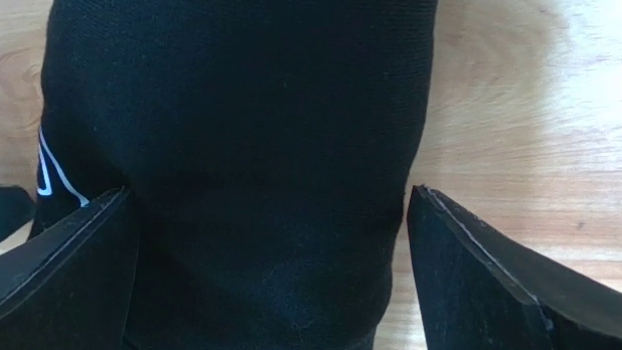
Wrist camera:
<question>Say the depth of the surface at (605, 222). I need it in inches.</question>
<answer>6.8 inches</answer>
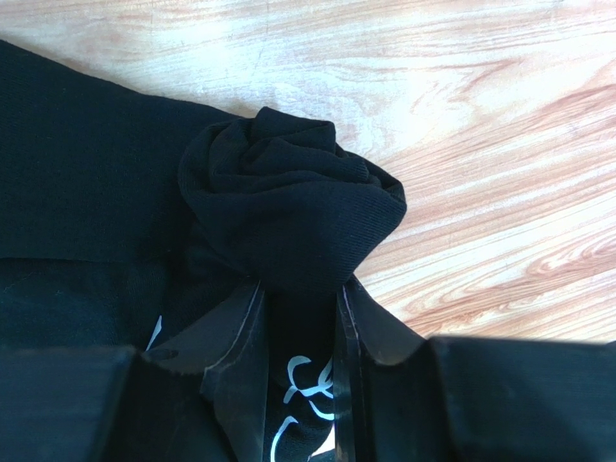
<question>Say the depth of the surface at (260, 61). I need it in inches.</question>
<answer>6.1 inches</answer>
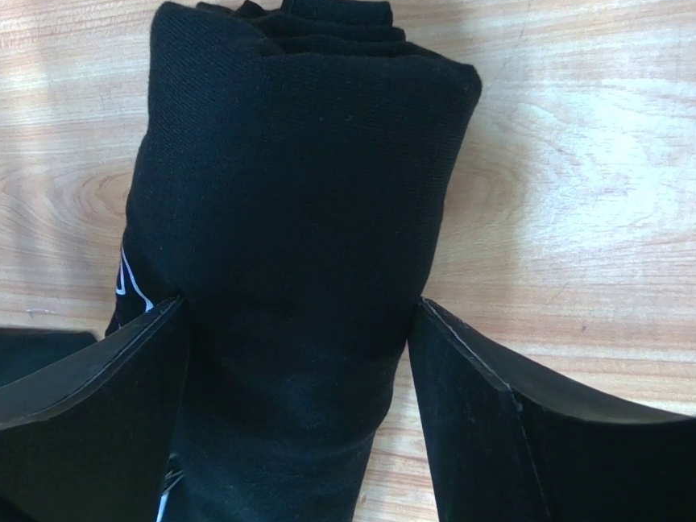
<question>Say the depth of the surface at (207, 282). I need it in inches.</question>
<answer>5.3 inches</answer>
